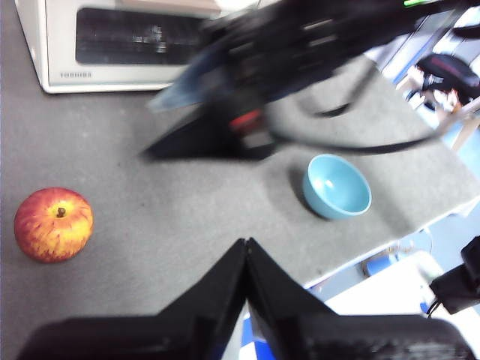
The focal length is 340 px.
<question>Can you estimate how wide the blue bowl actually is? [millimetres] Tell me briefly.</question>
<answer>Somewhere near 116 millimeters.</answer>
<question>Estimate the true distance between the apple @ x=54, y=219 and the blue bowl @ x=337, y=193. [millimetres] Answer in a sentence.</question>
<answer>The distance is about 448 millimeters.</answer>
